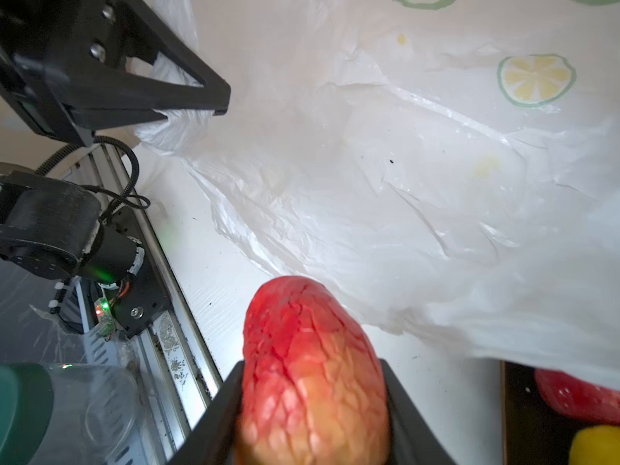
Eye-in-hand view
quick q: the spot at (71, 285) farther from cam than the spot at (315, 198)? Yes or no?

yes

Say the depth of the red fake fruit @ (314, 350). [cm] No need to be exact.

roughly 7 centimeters

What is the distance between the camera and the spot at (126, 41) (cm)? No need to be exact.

roughly 14 centimeters

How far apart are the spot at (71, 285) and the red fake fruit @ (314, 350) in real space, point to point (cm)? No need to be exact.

roughly 47 centimeters

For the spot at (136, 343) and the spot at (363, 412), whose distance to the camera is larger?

the spot at (136, 343)

